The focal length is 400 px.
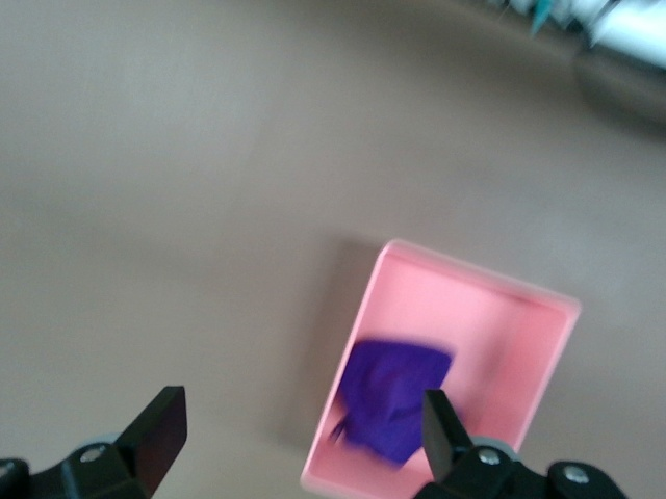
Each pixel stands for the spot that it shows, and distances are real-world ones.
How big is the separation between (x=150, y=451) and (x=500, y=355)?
1.823ft

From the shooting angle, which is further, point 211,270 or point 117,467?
point 211,270

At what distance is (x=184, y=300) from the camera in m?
0.580

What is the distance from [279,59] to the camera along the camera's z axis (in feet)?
1.773

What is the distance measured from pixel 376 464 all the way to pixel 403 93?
528 millimetres

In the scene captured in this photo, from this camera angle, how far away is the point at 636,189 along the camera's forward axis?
553 mm

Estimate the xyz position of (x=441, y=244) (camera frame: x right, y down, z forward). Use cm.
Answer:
(14.9, -0.9, 56.6)

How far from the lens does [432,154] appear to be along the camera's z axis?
55.2cm

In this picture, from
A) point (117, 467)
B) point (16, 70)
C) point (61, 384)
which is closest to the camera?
point (117, 467)

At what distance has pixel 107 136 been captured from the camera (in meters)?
0.555

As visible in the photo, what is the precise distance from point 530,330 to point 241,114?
1.616ft

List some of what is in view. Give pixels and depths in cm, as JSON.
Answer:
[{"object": "bin", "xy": [468, 274], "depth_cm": 56.6}, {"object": "cloth", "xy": [395, 399], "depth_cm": 54.4}]

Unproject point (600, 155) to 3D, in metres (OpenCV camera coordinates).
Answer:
(0.365, -0.132, 0.548)

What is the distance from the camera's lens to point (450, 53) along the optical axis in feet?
1.759

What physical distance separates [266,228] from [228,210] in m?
0.059

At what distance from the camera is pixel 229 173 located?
558mm

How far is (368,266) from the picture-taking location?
57.1 centimetres

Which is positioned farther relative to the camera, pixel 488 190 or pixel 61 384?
pixel 61 384
